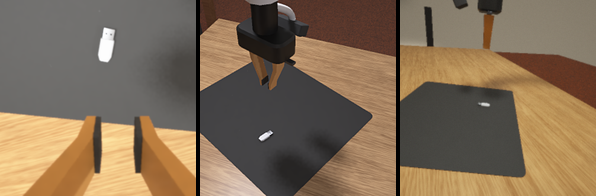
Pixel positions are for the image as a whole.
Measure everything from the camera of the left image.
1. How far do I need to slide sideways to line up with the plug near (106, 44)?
1.2 cm left, roughly.
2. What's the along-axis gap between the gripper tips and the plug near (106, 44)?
It's 17.3 cm.
